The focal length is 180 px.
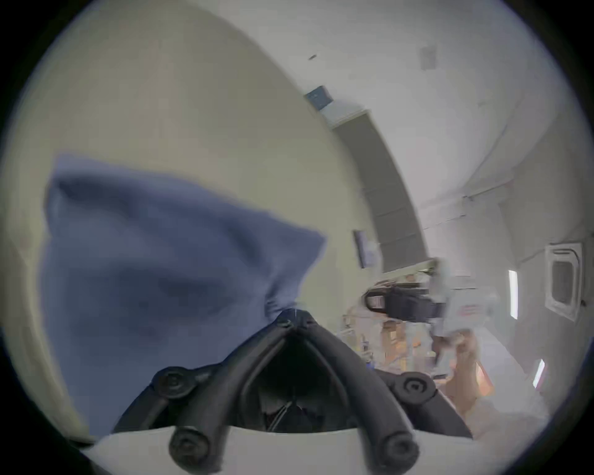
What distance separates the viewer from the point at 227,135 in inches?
7.96

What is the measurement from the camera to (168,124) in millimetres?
126

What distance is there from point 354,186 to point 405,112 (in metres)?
1.103

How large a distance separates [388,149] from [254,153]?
1.086m

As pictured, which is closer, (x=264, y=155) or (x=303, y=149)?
(x=264, y=155)

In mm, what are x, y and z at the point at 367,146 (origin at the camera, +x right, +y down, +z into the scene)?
(476, -624, 1032)

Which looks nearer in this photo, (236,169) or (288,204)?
(236,169)

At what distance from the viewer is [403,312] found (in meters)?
0.208

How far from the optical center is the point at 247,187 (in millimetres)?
217

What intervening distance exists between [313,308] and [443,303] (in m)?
0.212

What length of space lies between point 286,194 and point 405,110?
162.6 centimetres

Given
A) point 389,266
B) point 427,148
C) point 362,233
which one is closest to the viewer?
point 362,233

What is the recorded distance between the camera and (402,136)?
4.674 feet

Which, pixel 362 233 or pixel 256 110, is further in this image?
pixel 362 233

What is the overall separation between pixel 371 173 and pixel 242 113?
96.9 centimetres

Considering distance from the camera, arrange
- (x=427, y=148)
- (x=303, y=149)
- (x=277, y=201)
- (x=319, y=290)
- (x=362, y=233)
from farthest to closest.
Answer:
(x=427, y=148) → (x=362, y=233) → (x=303, y=149) → (x=319, y=290) → (x=277, y=201)

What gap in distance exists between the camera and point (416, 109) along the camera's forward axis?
1.049 meters

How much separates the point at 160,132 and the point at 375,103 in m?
1.522

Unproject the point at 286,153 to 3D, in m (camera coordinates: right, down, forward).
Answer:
(-0.022, -0.177, 0.339)

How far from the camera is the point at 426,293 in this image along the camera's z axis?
0.665ft

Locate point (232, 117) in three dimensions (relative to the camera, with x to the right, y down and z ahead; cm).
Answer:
(-10.0, -18.5, 21.7)

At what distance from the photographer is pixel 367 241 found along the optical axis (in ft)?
2.605

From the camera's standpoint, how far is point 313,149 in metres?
0.512
